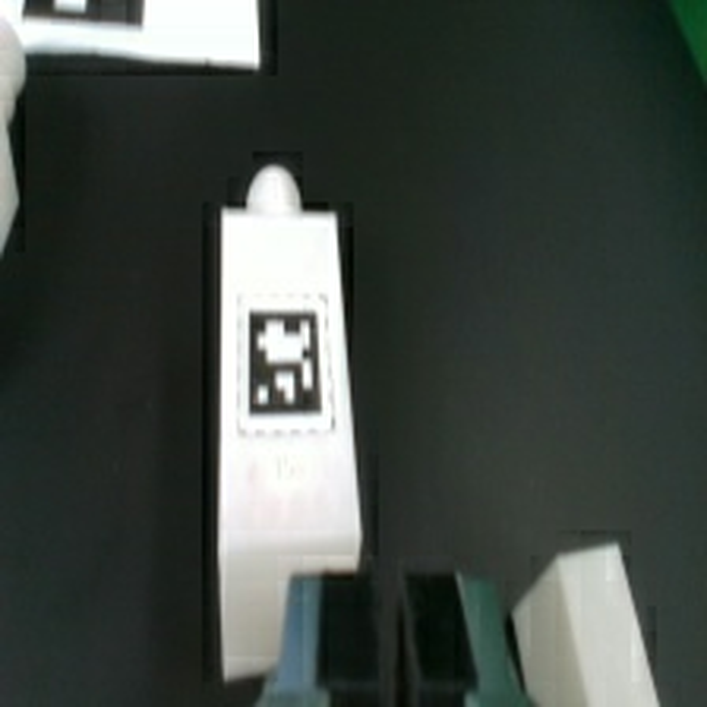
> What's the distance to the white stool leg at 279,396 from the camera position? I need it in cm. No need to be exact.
14cm
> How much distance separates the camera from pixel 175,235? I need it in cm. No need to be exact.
19cm
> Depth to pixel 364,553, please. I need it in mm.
159mm
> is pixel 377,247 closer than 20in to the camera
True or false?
true
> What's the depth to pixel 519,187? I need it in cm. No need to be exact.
23cm
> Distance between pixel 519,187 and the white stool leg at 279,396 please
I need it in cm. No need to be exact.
15cm
